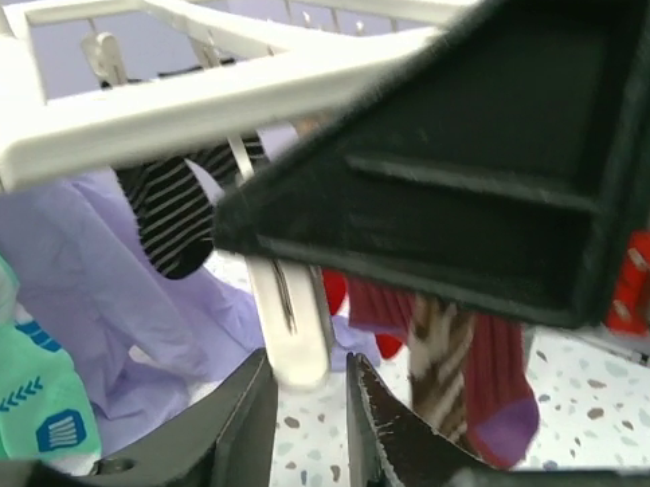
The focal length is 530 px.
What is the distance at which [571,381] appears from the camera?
23.74 inches

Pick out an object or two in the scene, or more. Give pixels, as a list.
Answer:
- maroon sock (493,373)

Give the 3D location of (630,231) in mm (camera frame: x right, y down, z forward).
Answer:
(55, -2, 92)

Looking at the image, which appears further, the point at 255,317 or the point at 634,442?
the point at 255,317

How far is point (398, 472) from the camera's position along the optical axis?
6.6 cm

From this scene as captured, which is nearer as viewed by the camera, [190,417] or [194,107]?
[190,417]

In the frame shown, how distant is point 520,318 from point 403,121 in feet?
0.15

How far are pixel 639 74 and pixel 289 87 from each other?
7.5 cm

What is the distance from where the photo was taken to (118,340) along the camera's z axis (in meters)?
0.59

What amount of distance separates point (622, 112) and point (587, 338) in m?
0.66

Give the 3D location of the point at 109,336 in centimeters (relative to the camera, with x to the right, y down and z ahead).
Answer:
(-24.2, 10.5, 58.8)

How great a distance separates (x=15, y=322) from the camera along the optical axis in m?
0.47

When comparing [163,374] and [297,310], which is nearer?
[297,310]

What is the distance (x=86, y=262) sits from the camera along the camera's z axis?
53.6cm

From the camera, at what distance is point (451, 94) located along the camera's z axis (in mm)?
104

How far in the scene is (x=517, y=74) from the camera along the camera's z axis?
99 mm

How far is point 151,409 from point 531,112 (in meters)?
0.59

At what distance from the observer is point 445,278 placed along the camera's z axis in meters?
0.11
